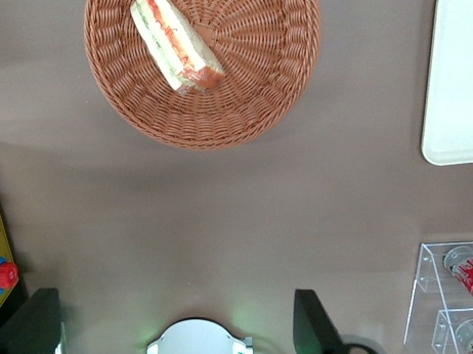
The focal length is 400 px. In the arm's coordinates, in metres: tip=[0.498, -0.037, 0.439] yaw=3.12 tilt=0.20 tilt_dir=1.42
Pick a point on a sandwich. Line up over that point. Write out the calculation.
Sandwich: pixel (189, 65)
Going straight down, the gripper lands at: (206, 96)
Gap right in the image ~ -0.015 m
Gap up in the image ~ 0.056 m
Image right, in the arm's axes = (cos(yaw), sin(yaw)) = (cos(3.12), sin(3.12)) = (-1.000, 0.022)
Image up, in the arm's axes = (-sin(yaw), cos(yaw)) = (-0.022, -1.000)
Move = gap right * image right + gap up * image up = -0.015 * (-1.000, 0.022) + 0.056 * (-0.022, -1.000) = (0.014, -0.056) m
Goal = tip + move = (0.498, -0.037) + (0.014, -0.056) = (0.512, -0.093) m
Distance to move = sqrt(0.014**2 + (-0.056)**2) = 0.058 m
Already lined up (within 0.02 m)? 0.058 >= 0.02, so no
